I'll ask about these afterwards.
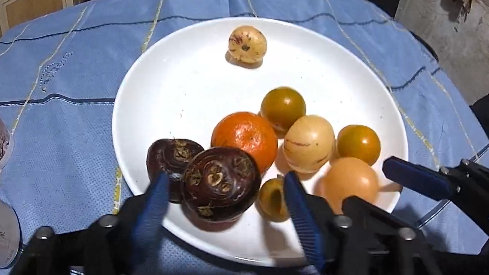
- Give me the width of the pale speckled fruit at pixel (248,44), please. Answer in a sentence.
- That'd be about 1.6 in.
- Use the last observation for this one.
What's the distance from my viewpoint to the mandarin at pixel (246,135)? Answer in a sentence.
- It's 5.7 in away.
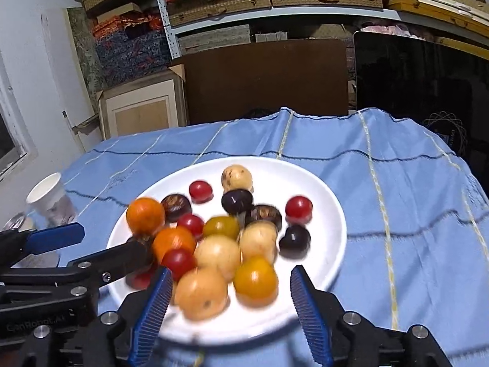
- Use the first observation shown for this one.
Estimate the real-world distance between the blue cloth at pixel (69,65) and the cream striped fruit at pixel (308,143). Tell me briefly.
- Around 11.5 in.
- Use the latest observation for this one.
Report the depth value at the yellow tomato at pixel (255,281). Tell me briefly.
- Estimated at 7.3 in.
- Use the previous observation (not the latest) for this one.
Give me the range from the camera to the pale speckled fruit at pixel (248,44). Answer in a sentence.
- The pale speckled fruit at pixel (248,44) sits about 8.8 in away.
